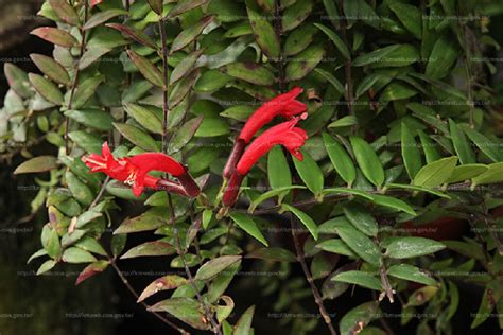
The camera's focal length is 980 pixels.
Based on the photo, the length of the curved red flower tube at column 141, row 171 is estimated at 6 cm.
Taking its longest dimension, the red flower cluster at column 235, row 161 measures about 11 cm.
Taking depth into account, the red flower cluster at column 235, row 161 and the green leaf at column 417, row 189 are 10 cm apart.
